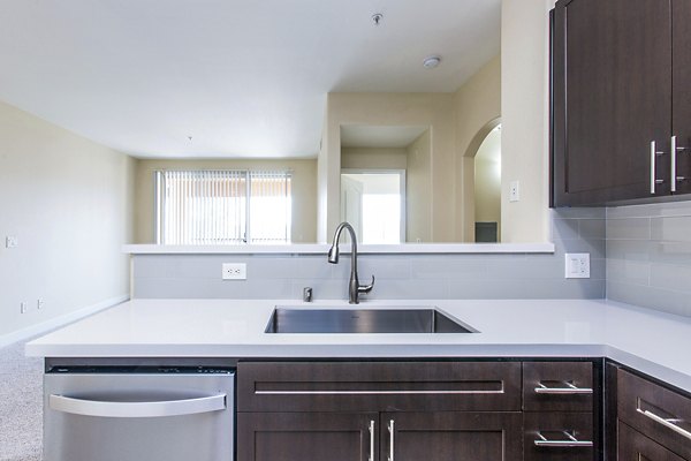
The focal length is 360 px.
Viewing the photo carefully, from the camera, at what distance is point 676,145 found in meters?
1.03

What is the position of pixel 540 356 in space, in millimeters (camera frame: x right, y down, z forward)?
(536, 346, 982)

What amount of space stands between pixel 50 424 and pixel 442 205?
3.47 m

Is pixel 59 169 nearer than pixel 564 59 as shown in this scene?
No

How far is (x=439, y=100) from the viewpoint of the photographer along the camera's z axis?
12.6ft

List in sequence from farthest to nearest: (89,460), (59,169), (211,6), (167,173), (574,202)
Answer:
1. (167,173)
2. (59,169)
3. (211,6)
4. (574,202)
5. (89,460)

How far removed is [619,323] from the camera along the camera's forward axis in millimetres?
1188

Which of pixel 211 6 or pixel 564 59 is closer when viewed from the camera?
pixel 564 59

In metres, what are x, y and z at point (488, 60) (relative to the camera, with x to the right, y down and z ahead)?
(1.24, -1.46, 3.08)

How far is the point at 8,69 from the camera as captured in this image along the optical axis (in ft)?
9.80

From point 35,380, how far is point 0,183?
214 cm

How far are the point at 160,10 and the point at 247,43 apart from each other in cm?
59

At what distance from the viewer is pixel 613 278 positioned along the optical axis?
156 centimetres

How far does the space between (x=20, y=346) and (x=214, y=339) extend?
4.05 meters

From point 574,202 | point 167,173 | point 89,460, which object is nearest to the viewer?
point 89,460

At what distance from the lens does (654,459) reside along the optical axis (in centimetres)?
83

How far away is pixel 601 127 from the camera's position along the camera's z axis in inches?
50.3

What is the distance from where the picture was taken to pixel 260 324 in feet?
3.91

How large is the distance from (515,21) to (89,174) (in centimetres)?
576

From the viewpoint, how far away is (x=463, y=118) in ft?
11.9

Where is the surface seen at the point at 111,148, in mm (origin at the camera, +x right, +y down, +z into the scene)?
(-3806, -1337, 5812)

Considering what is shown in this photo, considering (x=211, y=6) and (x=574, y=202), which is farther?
(x=211, y=6)

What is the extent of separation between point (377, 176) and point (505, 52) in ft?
13.8
